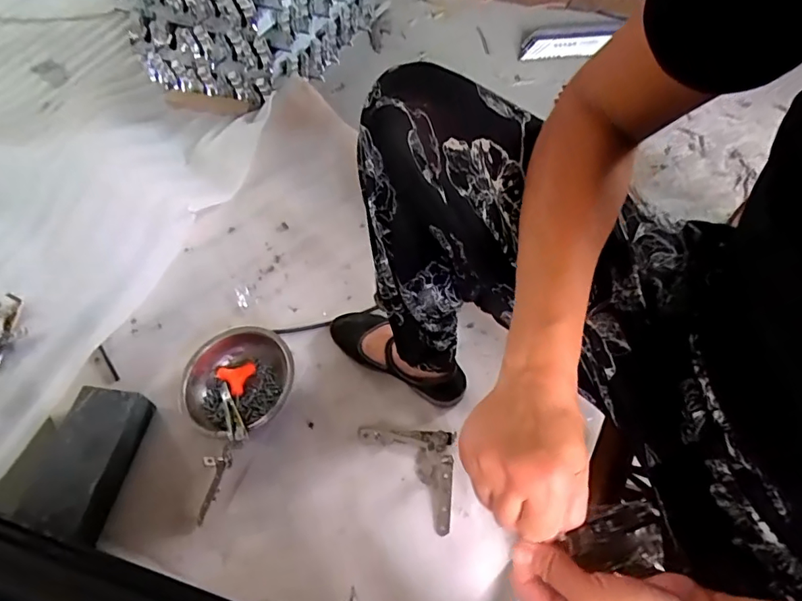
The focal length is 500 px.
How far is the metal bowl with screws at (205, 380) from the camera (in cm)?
82.5
